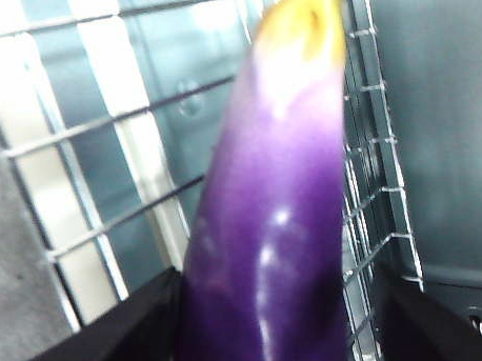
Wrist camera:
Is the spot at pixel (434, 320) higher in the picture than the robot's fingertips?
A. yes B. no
B
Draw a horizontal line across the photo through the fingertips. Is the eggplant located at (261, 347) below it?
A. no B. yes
B
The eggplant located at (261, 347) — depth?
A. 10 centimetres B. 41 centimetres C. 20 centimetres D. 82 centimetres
A
